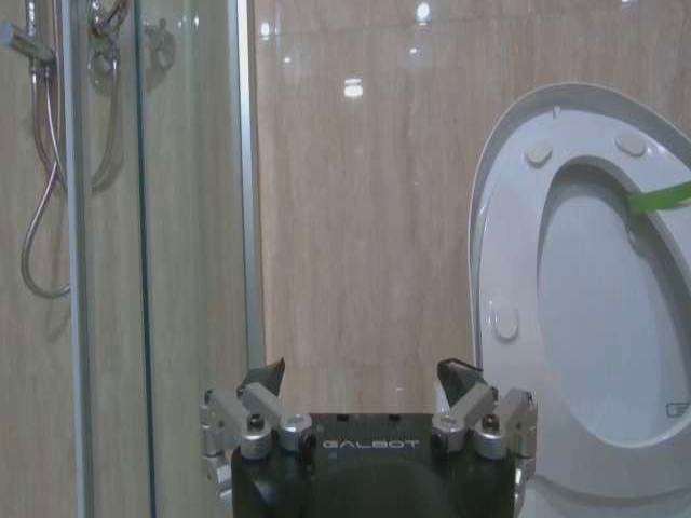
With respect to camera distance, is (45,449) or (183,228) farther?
(45,449)

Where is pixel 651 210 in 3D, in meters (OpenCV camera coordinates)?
(0.421, -0.057, 0.480)

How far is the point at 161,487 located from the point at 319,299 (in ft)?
1.29

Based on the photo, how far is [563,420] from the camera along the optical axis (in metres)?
0.40

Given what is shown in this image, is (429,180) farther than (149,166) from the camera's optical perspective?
Yes

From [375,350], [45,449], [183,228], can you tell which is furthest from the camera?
[45,449]

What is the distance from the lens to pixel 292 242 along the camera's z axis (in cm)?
80.7

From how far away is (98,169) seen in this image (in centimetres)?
39.0

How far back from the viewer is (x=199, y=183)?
25.75 inches

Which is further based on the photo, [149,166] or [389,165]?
[389,165]

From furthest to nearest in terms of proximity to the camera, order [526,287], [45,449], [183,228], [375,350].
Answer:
1. [45,449]
2. [375,350]
3. [183,228]
4. [526,287]

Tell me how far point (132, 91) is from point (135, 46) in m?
0.04

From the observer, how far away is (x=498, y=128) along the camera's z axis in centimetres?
55.8

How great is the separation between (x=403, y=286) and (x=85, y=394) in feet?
1.87

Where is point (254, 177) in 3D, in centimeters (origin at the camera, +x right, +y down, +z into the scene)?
(-21.5, -15.0, 80.0)

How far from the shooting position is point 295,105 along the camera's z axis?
83.4cm

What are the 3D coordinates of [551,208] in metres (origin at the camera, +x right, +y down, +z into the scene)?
(0.316, -0.066, 0.541)

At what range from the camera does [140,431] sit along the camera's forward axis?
18.89 inches

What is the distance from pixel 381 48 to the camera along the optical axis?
0.82 m

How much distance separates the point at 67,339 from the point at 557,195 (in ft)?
3.62

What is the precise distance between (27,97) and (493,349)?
46.03 inches

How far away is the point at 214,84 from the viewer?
2.345 feet

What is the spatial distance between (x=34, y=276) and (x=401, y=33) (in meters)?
1.01
